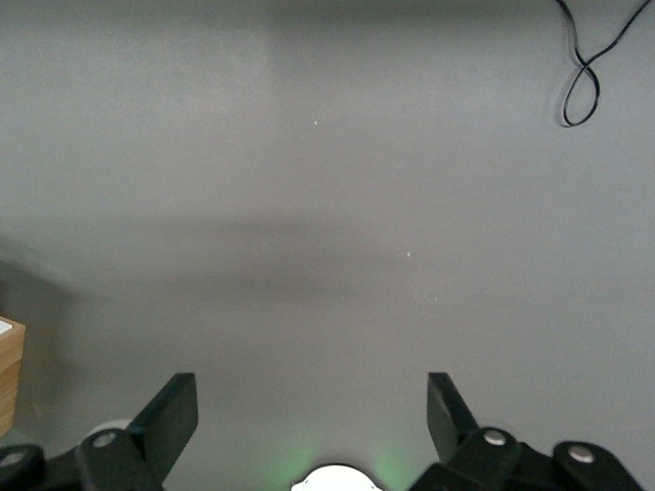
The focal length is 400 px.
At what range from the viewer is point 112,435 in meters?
0.105

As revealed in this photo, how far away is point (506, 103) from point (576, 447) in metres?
0.513

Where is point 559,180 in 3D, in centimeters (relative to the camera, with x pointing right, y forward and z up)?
(31.5, 54.0, 9.1)

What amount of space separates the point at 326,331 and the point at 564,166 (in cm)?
42.5

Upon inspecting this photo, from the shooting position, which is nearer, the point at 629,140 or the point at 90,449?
the point at 90,449

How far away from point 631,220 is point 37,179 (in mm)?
893

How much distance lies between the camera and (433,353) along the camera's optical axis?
0.643m

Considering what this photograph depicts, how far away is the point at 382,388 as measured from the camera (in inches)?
26.55

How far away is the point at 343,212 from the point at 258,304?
21.0 centimetres

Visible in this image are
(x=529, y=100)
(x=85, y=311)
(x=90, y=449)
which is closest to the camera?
(x=90, y=449)

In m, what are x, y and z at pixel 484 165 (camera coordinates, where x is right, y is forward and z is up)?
(0.213, 0.545, 0.113)

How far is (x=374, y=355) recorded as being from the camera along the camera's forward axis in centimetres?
65.6

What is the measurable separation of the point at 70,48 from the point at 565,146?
700 mm

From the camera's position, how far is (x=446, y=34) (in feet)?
1.645

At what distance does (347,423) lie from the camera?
70.5cm

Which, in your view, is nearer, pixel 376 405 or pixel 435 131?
pixel 435 131

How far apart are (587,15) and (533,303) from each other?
0.387 m

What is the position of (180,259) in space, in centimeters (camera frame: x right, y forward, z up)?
(-24.2, 64.0, -2.0)

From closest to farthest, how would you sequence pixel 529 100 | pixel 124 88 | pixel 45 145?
pixel 529 100 < pixel 124 88 < pixel 45 145

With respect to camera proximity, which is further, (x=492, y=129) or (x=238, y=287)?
(x=238, y=287)

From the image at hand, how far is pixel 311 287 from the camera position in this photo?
63.0 cm

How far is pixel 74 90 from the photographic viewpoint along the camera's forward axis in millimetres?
574

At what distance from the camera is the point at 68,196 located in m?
0.628
